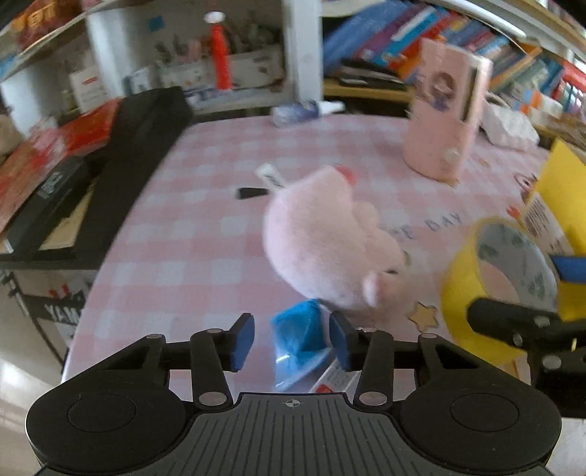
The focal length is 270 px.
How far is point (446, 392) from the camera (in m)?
0.056
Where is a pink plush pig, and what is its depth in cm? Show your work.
Pixel: (324, 240)
Opposite edges: (289, 283), (378, 226)
Size in the image = sqrt((378 - 289)^2 + (283 - 226)^2) = 106 px
Actual size ≈ 6.8 cm
Distance = focal length * actual size / size in the image = 270 * 6.8 / 106 = 17.3 cm
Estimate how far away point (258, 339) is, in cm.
18.2
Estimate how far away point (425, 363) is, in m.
0.074
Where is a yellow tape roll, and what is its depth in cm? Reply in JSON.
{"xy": [497, 242], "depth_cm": 15.3}
